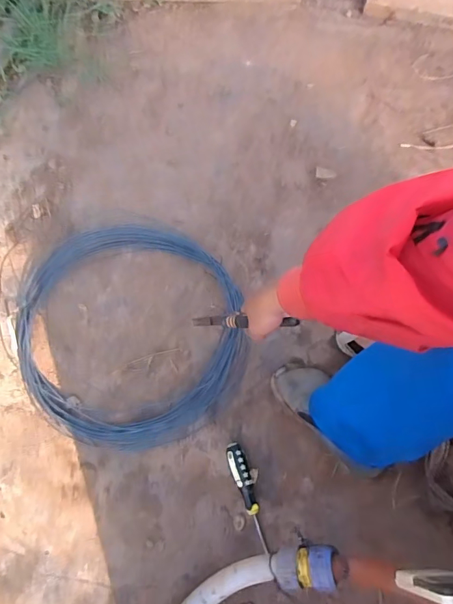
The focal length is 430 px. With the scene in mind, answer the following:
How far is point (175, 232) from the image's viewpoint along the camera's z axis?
0.90m

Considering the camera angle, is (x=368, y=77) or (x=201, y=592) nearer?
(x=201, y=592)

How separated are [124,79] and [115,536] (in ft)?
3.45

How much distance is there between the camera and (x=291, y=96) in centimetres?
108.4

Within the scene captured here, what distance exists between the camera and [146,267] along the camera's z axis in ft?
2.86

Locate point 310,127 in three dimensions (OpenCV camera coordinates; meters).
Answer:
(0.205, -0.425, 1.036)

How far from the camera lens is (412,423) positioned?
1.588 ft

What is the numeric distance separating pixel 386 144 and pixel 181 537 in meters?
0.94

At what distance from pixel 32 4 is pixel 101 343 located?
96.4 cm

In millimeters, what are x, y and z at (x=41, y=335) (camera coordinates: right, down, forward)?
(-337, 61, 776)

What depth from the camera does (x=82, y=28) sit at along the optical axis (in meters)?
1.19

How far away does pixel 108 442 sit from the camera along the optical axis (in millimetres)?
708

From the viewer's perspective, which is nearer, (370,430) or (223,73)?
(370,430)

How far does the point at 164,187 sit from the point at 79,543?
0.70 meters

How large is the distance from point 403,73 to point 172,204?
71.8cm

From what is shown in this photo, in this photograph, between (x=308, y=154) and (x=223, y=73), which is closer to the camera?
(x=308, y=154)

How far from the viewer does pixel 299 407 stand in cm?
70.4

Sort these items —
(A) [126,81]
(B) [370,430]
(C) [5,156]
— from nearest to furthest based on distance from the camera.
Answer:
(B) [370,430]
(C) [5,156]
(A) [126,81]

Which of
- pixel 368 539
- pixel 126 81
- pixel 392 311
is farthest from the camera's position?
pixel 126 81

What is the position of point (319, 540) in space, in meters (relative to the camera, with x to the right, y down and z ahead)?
(0.146, 0.373, 0.666)

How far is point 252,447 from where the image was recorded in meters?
0.72

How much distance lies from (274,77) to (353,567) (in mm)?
1088

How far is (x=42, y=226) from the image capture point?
921 millimetres
